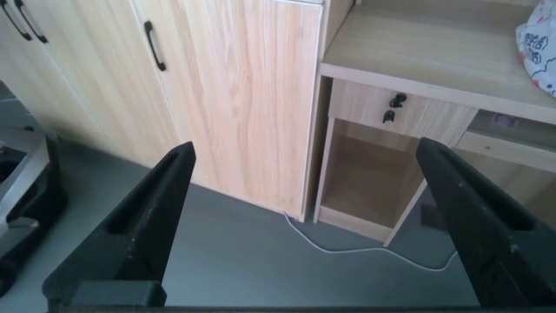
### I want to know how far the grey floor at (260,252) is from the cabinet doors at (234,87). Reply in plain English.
~64.4cm

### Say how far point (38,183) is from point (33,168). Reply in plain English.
Approximately 7.7cm.

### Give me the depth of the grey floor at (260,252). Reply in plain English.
108.5cm, roughly.

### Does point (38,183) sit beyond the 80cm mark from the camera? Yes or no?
yes

